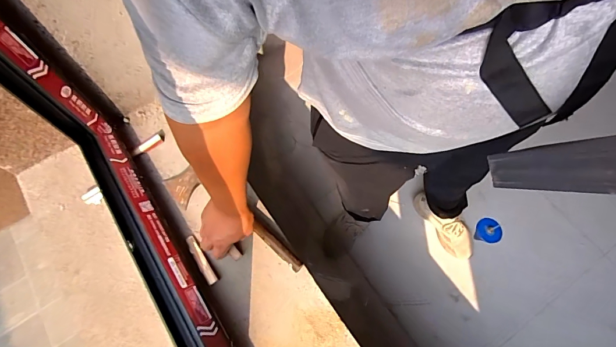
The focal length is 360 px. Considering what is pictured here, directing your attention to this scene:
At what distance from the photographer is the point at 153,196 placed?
0.804 m

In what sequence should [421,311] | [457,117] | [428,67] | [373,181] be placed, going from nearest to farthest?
[428,67] < [457,117] < [373,181] < [421,311]

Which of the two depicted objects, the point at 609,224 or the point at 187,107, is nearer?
the point at 187,107

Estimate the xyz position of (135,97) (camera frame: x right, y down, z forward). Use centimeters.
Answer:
(-43.4, -19.1, 89.5)

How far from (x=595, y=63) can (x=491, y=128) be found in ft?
0.341

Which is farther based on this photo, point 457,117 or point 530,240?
point 530,240

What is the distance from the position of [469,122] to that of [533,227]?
1204 millimetres

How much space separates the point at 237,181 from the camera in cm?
57.9

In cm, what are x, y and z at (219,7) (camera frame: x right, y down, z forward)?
(-6.3, -11.9, 25.5)

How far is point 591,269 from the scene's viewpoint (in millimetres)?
1340

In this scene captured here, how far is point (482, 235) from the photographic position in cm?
63.2

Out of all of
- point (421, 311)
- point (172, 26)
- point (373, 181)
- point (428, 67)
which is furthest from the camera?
point (421, 311)

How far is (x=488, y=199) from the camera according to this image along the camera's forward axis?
55.72 inches

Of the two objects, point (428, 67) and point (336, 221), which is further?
point (336, 221)

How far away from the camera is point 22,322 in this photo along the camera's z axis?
1.618 m

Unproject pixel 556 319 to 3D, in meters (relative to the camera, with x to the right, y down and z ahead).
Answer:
(0.949, 0.560, 1.360)

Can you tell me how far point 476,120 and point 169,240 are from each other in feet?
2.036

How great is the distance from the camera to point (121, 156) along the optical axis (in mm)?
806

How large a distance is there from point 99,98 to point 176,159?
218mm

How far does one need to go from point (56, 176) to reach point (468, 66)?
0.932 m

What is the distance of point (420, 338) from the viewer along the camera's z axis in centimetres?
128.0

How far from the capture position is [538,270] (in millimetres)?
1319

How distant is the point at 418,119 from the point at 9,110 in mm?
809
